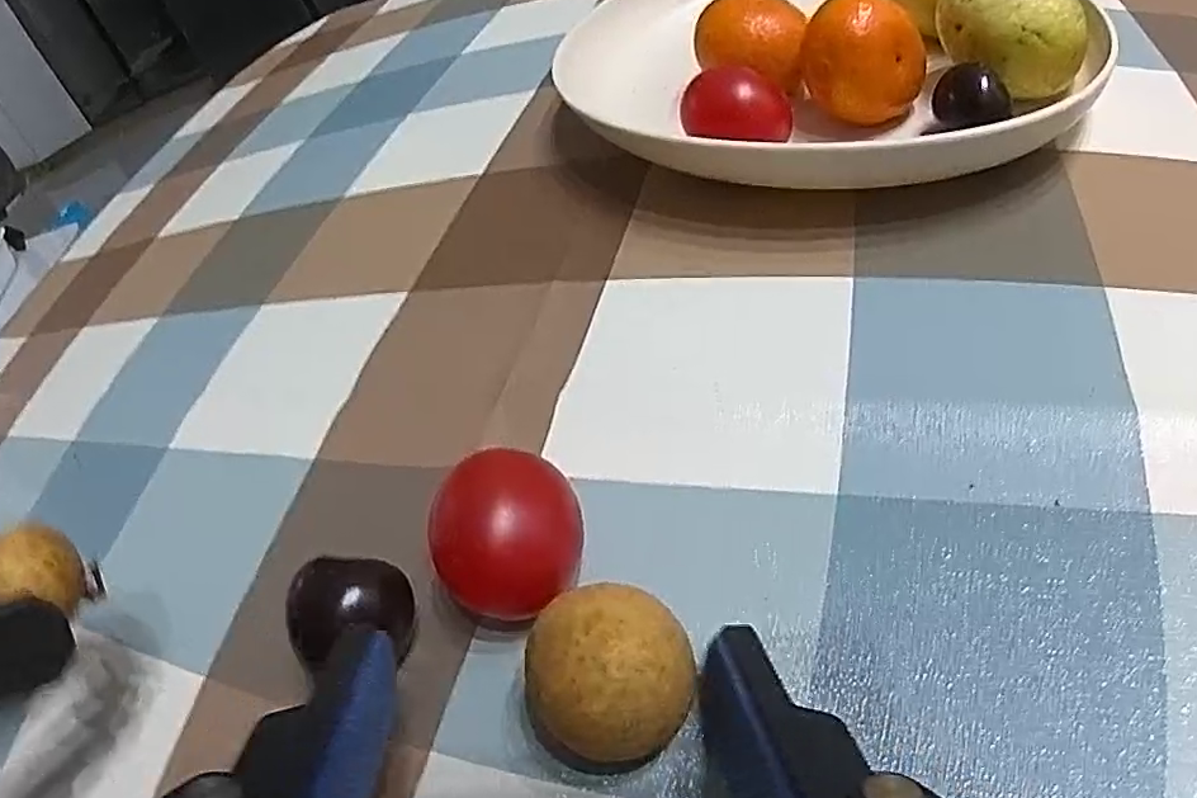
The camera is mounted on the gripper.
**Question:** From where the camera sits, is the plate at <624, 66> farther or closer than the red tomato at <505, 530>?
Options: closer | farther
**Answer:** farther

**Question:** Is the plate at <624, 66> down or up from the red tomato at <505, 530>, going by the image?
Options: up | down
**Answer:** up

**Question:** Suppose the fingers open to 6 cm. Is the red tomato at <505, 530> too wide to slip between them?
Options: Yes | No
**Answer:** No

